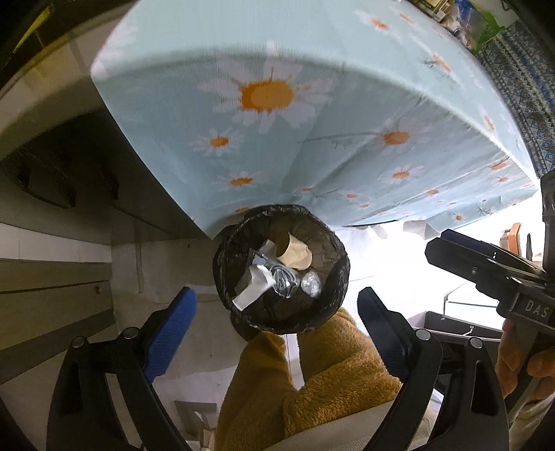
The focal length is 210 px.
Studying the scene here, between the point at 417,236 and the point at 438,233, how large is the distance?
43.4 centimetres

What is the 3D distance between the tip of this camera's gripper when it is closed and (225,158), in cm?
10.4

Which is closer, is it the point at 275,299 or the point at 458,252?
the point at 458,252

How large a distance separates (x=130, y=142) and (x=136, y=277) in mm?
882

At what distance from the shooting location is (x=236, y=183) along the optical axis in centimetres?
22.2

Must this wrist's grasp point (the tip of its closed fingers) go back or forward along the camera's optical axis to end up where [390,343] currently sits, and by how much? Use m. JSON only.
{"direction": "back", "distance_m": 0.059}

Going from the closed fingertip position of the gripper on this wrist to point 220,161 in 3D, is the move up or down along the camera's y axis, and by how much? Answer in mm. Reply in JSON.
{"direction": "up", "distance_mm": 90}

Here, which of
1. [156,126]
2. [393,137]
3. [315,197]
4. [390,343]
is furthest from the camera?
[315,197]

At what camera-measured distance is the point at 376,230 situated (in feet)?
3.49

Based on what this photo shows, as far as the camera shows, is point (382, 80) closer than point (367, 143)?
Yes

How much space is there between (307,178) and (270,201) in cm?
11.7

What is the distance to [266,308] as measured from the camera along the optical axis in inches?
17.06

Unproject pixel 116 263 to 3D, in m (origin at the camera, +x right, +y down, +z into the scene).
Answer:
(-0.720, 0.138, 0.742)

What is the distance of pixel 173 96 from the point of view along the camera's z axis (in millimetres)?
76

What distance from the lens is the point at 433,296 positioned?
1.11m

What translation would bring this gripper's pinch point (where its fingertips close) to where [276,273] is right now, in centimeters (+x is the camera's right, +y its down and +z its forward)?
(-0.5, 4.9, 30.0)

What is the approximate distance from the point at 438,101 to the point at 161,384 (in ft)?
4.08

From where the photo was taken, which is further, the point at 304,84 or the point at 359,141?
the point at 359,141

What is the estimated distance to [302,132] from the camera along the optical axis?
13.1 centimetres

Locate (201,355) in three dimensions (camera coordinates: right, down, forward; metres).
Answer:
(-0.348, 0.555, 0.804)

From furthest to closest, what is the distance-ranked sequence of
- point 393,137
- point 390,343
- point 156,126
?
point 393,137
point 156,126
point 390,343

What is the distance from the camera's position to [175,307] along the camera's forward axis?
0.287 ft

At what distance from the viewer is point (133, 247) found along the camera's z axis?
2.541 feet

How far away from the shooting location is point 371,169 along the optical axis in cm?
20.4

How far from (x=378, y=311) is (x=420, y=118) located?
0.12m

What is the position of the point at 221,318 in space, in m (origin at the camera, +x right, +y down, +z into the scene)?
(-0.246, 0.375, 0.847)

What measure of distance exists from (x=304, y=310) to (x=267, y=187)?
0.935ft
